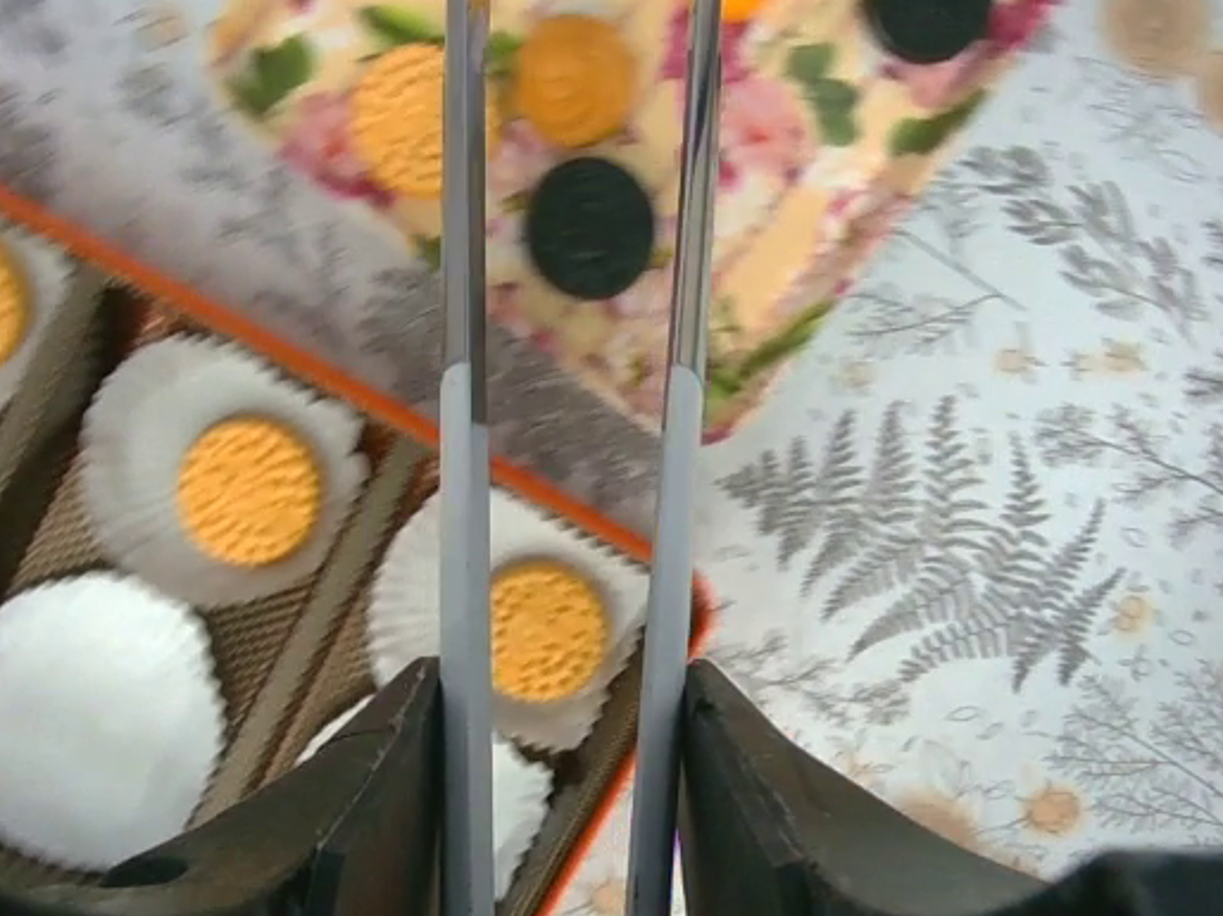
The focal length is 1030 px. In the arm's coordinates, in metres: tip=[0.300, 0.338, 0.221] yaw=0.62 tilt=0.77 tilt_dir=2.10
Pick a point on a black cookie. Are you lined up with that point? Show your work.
Black cookie: at (591, 229)
Going straight down, the gripper lands at: (519, 541)
Error right in the image: about 0.024 m
Error up in the image: about 0.103 m
Image right, in the arm's axes = (cos(yaw), sin(yaw)) = (cos(0.62), sin(0.62)) = (0.814, 0.581)
Image up, in the arm's axes = (-sin(yaw), cos(yaw)) = (-0.581, 0.814)
Move = error right * image right + error up * image up = 0.024 * (0.814, 0.581) + 0.103 * (-0.581, 0.814) = (-0.040, 0.098) m
Goal = tip + move = (0.300, 0.338) + (-0.040, 0.098) = (0.260, 0.436) m
Length of the move = sqrt((-0.040)^2 + 0.098^2) = 0.106 m
Lined up (within 0.02 m)? 0.106 >= 0.02, so no
